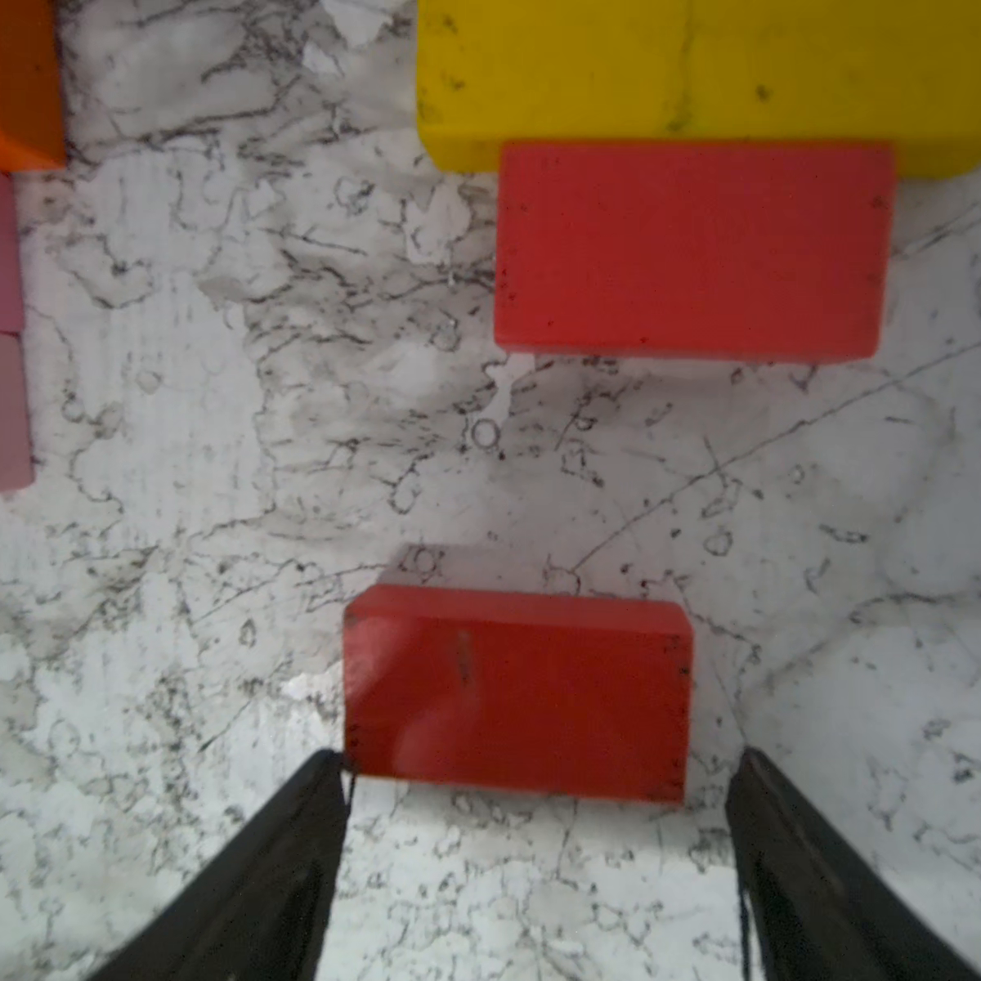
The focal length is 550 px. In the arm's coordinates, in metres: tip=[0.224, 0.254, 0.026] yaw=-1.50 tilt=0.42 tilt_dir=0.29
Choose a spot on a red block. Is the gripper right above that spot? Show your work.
Red block: at (498, 689)
Going straight down, the gripper lands at: (546, 790)
Gap right in the picture ≈ -0.009 m
Gap up in the picture ≈ 0.017 m
Picture right, in the arm's axes = (cos(yaw), sin(yaw)) = (cos(-1.50), sin(-1.50)) = (0.071, -0.997)
Picture up, in the arm's axes = (-sin(yaw), cos(yaw)) = (0.997, 0.071)
Move = gap right * picture right + gap up * picture up = -0.009 * (0.071, -0.997) + 0.017 * (0.997, 0.071) = (0.016, 0.010) m
New position = tip + move = (0.224, 0.254) + (0.016, 0.010) = (0.240, 0.264) m
Length of the move = sqrt(0.016^2 + 0.010^2) = 0.019 m
Lined up (within 0.02 m)? 0.019 < 0.02, so yes
